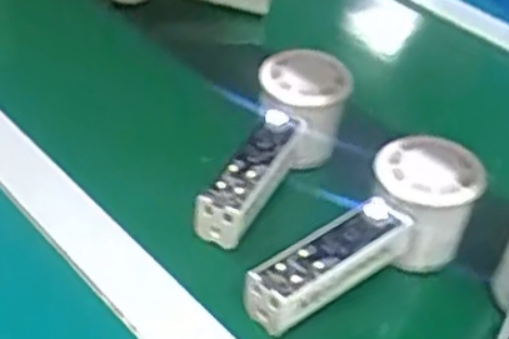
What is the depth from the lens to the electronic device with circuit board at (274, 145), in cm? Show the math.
Opposite edges: (324, 52), (227, 249)
Physical span across the view ≈ 13.6 cm
Span in the image = √((324 − 227)² + (249 − 52)²) = 220 px
Focal length ≈ 820 px
Depth = focal length × physical span / span in the image = 820 × 13.6 / 220 = 50.7 cm
